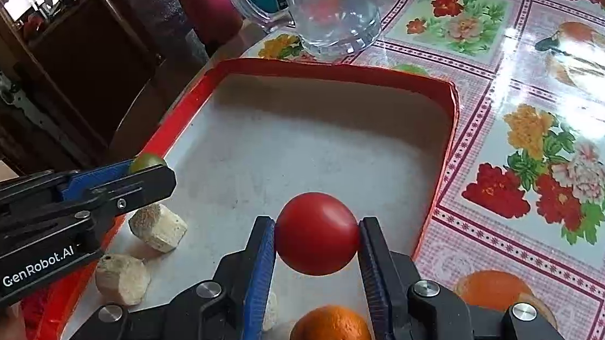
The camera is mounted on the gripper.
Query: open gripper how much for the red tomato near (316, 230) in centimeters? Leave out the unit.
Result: 3.1
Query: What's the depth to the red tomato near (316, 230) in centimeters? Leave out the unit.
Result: 11.2
